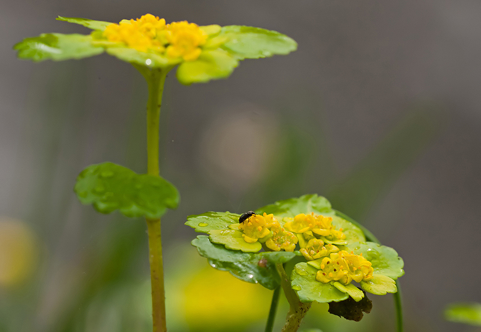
- how far the green bract leaf located at (125, 191) from the brown debris on leaf located at (351, 308)
Report lengths in cm. No need to be exact.
- The straight-line distance between the green bract leaf located at (125, 191) and the brown debris on leaf located at (351, 308) is 4 cm.
